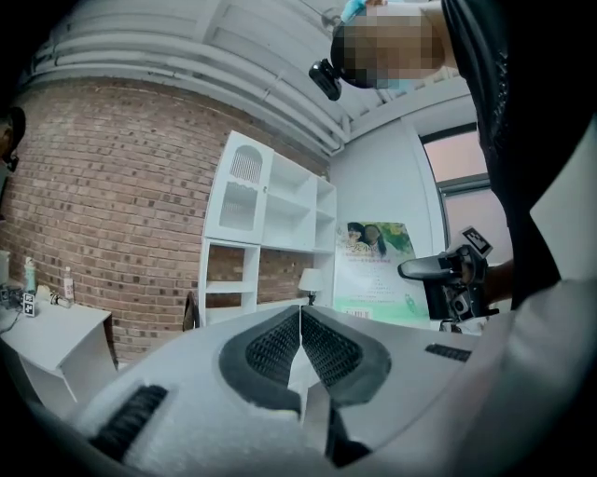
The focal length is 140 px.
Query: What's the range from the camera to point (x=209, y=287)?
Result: 0.628 meters.
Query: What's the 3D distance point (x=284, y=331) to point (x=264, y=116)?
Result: 1.705 meters.
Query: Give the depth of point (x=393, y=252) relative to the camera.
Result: 0.208 meters.
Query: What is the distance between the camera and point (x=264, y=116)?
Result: 1.135 meters.
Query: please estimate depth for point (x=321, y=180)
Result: 1.134 meters.
